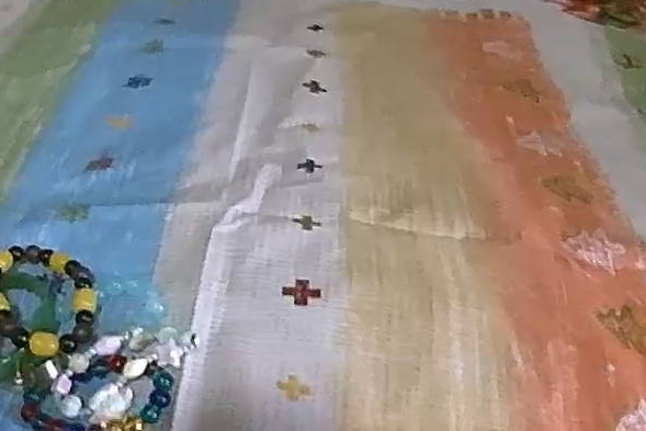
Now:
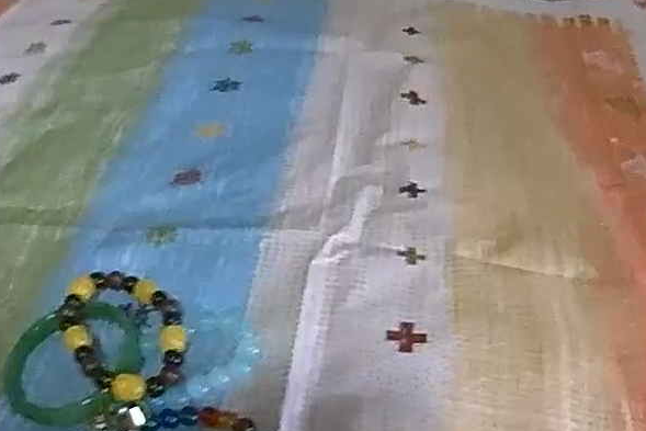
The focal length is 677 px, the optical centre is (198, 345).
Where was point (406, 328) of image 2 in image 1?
[301, 284]
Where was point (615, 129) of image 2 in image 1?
[510, 110]
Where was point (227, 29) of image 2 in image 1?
[140, 31]
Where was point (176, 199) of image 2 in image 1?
[88, 182]
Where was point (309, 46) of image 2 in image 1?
[217, 45]
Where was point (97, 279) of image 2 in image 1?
[15, 252]
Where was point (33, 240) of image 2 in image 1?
out of view
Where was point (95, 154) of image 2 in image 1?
[15, 146]
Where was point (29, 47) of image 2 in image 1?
out of view
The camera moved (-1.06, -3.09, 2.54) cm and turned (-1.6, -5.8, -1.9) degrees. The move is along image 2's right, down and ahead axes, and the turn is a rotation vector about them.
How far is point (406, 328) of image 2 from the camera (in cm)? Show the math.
Match in image 1: (301, 284)
Lens distortion: too large to triangulate
Depth: about 32.0 cm
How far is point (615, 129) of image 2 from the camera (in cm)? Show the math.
Match in image 1: (510, 110)
Lens distortion: too large to triangulate
Depth: about 42.6 cm
